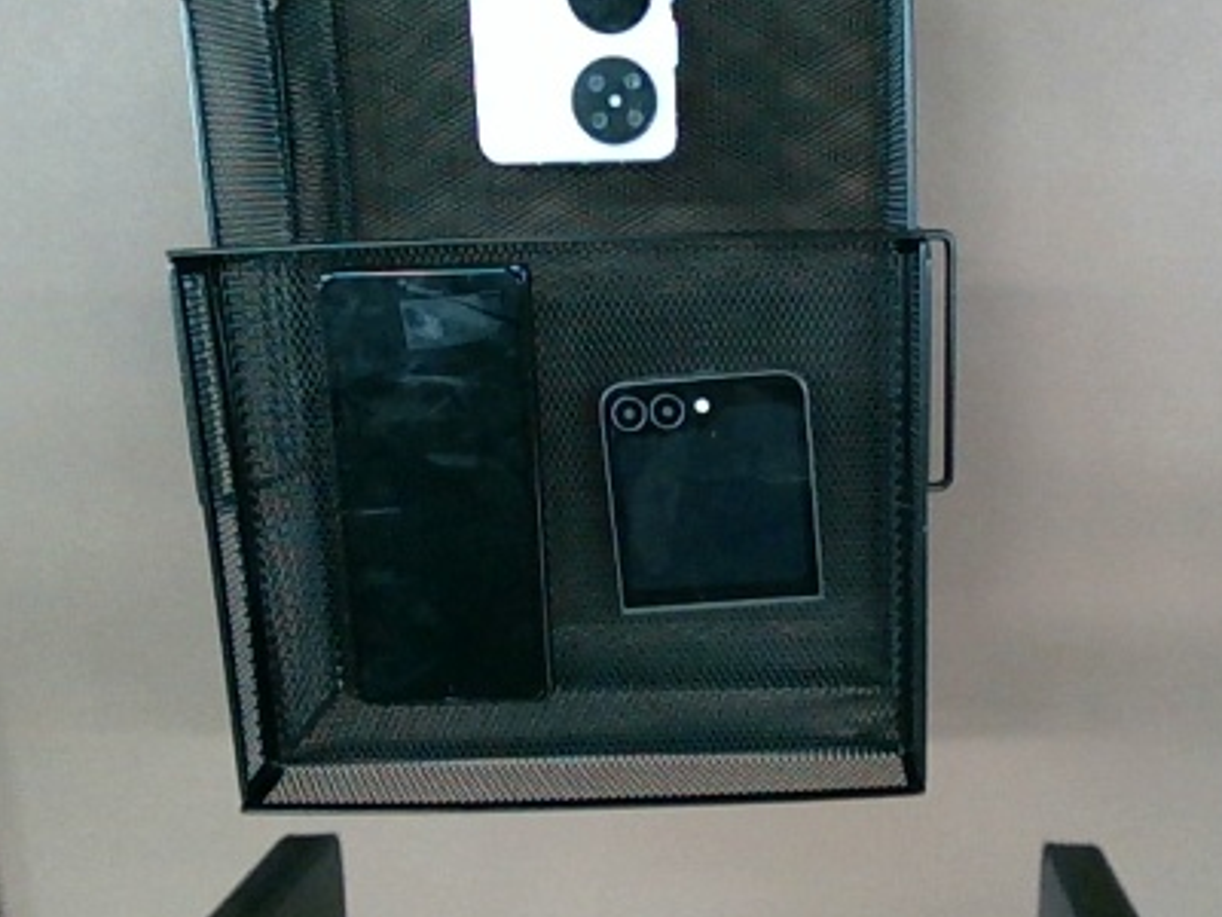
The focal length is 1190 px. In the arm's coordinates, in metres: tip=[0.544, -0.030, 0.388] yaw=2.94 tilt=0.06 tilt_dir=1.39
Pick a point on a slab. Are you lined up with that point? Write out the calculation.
Slab: pixel (435, 484)
Spot straight below the gripper: (741, 492)
Error right in the picture ~ -0.108 m
Error up in the picture ~ 0.001 m
Picture right, in the arm's axes = (cos(yaw), sin(yaw)) = (cos(2.94), sin(2.94)) = (-0.980, 0.200)
Picture up, in the arm's axes = (-sin(yaw), cos(yaw)) = (-0.200, -0.980)
Move = error right * picture right + error up * picture up = -0.108 * (-0.980, 0.200) + 0.001 * (-0.200, -0.980) = (0.106, -0.023) m
Goal = tip + move = (0.544, -0.030) + (0.106, -0.023) = (0.650, -0.053) m
Distance to move = sqrt(0.106**2 + (-0.023)**2) = 0.108 m
Lined up (within 0.02 m)? 0.108 >= 0.02, so no
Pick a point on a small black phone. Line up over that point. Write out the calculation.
Small black phone: pixel (710, 493)
Spot straight below the gripper: (741, 492)
Error right in the picture ~ -0.011 m
Error up in the picture ~ -0.001 m
Picture right, in the arm's axes = (cos(yaw), sin(yaw)) = (cos(2.94), sin(2.94)) = (-0.980, 0.200)
Picture up, in the arm's axes = (-sin(yaw), cos(yaw)) = (-0.200, -0.980)
Move = error right * picture right + error up * picture up = -0.011 * (-0.980, 0.200) + (-0.001) * (-0.200, -0.980) = (0.011, -0.001) m
Goal = tip + move = (0.544, -0.030) + (0.011, -0.001) = (0.555, -0.031) m
Distance to move = sqrt(0.011**2 + (-0.001)**2) = 0.011 m
Already lined up (within 0.02 m)? 0.011 < 0.02, so yes
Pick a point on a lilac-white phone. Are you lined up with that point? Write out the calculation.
Lilac-white phone: pixel (575, 44)
Spot straight below the gripper: (741, 492)
Error right in the picture ~ -0.060 m
Error up in the picture ~ 0.157 m
Picture right, in the arm's axes = (cos(yaw), sin(yaw)) = (cos(2.94), sin(2.94)) = (-0.980, 0.200)
Picture up, in the arm's axes = (-sin(yaw), cos(yaw)) = (-0.200, -0.980)
Move = error right * picture right + error up * picture up = -0.060 * (-0.980, 0.200) + 0.157 * (-0.200, -0.980) = (0.027, -0.166) m
Goal = tip + move = (0.544, -0.030) + (0.027, -0.166) = (0.571, -0.196) m
Distance to move = sqrt(0.027**2 + (-0.166)**2) = 0.168 m
Lined up (within 0.02 m)? 0.168 >= 0.02, so no
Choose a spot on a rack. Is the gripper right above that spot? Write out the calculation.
Rack: pixel (563, 774)
Spot straight below the gripper: (741, 492)
Error right in the picture ~ -0.068 m
Error up in the picture ~ -0.108 m
Picture right, in the arm's axes = (cos(yaw), sin(yaw)) = (cos(2.94), sin(2.94)) = (-0.980, 0.200)
Picture up, in the arm's axes = (-sin(yaw), cos(yaw)) = (-0.200, -0.980)
Move = error right * picture right + error up * picture up = -0.068 * (-0.980, 0.200) + (-0.108) * (-0.200, -0.980) = (0.088, 0.092) m
Goal = tip + move = (0.544, -0.030) + (0.088, 0.092) = (0.632, 0.062) m
Distance to move = sqrt(0.088**2 + 0.092**2) = 0.127 m
Lined up (within 0.02 m)? 0.127 >= 0.02, so no
